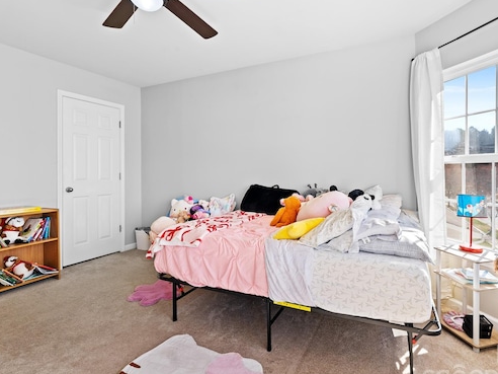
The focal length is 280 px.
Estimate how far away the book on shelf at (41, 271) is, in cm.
311.3
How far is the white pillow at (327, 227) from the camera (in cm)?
180.9
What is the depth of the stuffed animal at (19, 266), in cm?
299.4
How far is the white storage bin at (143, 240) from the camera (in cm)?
430.1
